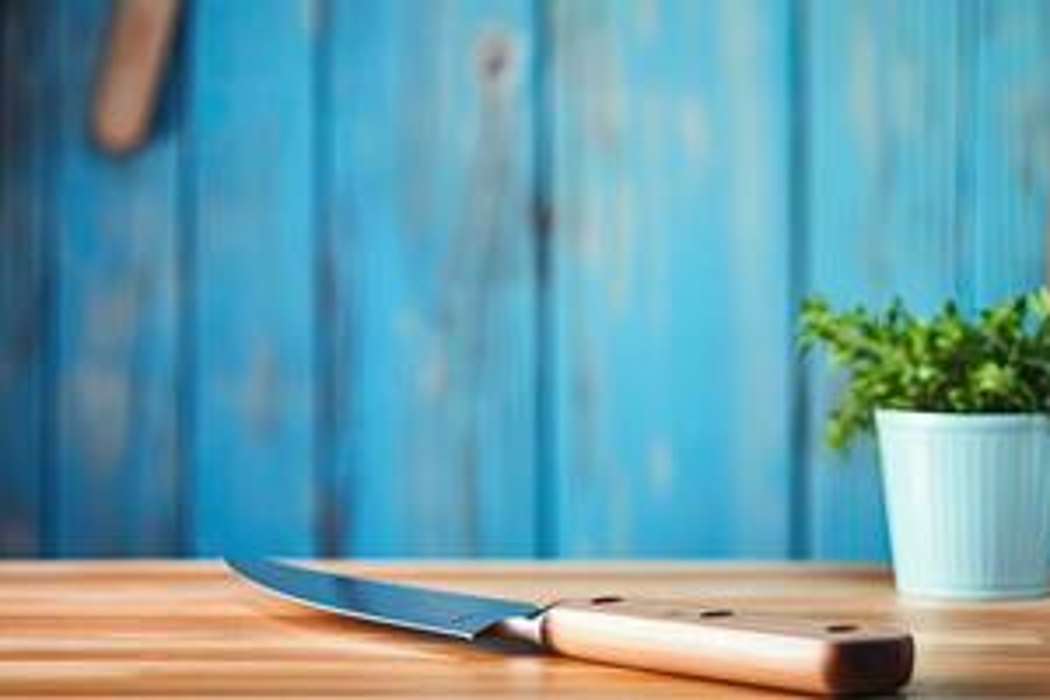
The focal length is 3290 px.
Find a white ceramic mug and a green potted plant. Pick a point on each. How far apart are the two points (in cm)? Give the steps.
White ceramic mug: at (985, 502), depth: about 154.2 cm
Green potted plant: at (971, 435), depth: about 153.4 cm
Gap in the image plane: about 3.2 cm
Depth gap = 154.2 - 153.4 = 0.8 cm
Straight-line distance = sqrt(gap in the image plane^2 + depth gap^2) = sqrt(3.2^2 + 0.8^2) = 3.3 cm
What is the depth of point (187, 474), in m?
1.70
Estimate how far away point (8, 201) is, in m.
1.68
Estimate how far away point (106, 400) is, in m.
1.69
